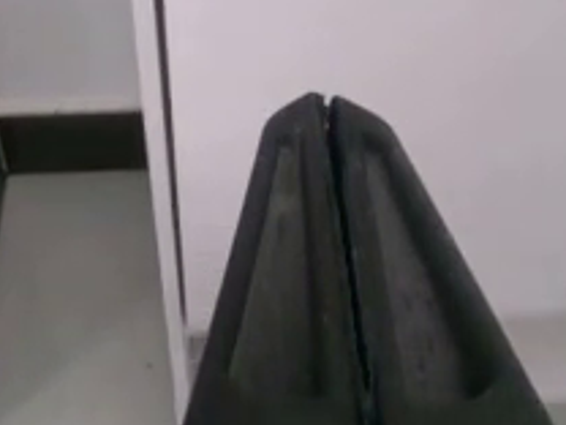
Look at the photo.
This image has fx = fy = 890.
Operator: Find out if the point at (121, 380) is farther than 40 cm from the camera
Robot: Yes.
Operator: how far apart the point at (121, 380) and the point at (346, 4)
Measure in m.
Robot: 0.472
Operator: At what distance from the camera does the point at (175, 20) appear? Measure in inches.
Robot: 16.8
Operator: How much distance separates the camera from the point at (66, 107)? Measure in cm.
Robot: 86.9
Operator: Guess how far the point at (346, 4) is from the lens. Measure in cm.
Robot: 43.3
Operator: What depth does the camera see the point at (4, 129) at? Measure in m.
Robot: 0.878
